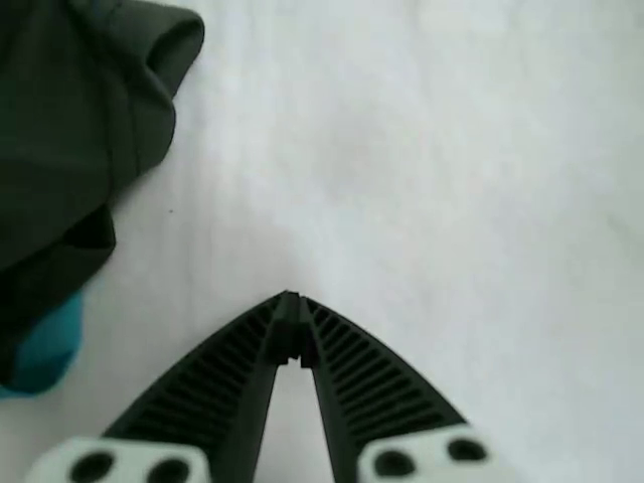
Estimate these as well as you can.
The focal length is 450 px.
> Tell me by how much point [66, 316] is farther from the camera than the dark garment near [70, 121]. Tell me briefly.
Something like 3.2 cm.
> Tell me by how much point [548, 249] is farther from the camera than point [371, 413]. Tell me briefly.
Something like 3.8 cm.
> Tell me by how much point [615, 137] is farther from the camera than point [442, 435]. Tell me briefly.
Something like 4.0 cm.
> Distance, the dark garment near [70, 121] to point [66, 316]? Tell me briefly.
My estimate is 6.2 cm.
> what depth is point [220, 47] at
Tell me briefly.
12.4 cm or so.
> Find the depth of point [257, 29]. Tell me briefly.
12.2 cm from the camera.
> Give me the direct distance from point [615, 137] to point [257, 29]. Tell me briefly.
About 9.7 cm apart.
